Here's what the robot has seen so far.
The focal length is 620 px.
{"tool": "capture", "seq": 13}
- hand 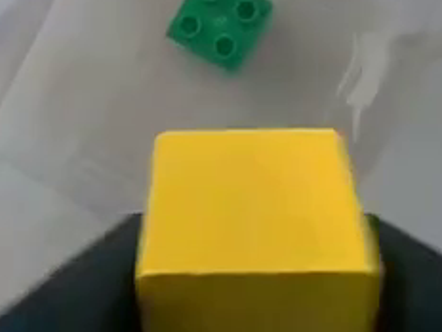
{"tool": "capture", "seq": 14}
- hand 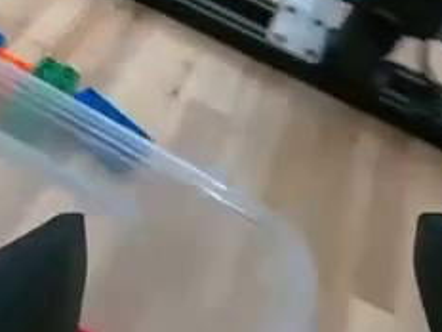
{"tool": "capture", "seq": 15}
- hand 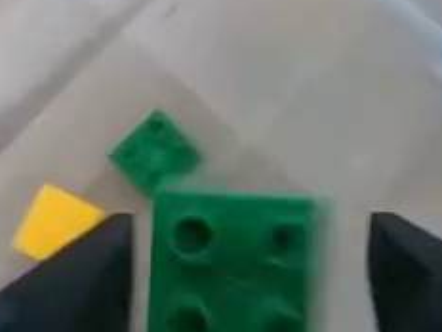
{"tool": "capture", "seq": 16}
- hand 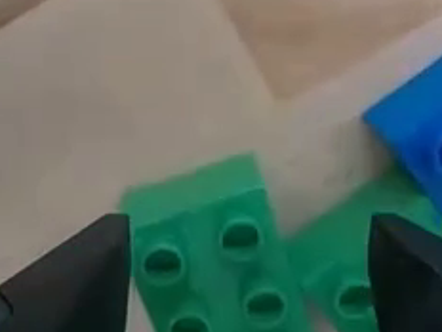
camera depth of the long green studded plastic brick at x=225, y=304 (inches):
5
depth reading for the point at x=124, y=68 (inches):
5
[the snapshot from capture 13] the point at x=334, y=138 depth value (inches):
4
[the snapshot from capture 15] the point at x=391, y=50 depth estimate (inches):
12
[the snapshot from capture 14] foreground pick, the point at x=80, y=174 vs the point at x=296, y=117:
point at x=80, y=174
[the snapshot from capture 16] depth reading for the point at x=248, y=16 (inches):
5
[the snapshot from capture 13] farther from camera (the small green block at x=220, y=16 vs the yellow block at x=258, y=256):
small green block
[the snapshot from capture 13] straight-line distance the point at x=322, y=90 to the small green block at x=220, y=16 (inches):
2
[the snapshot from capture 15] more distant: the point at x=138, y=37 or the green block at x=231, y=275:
point at x=138, y=37
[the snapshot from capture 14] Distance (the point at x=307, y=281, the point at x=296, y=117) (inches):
6
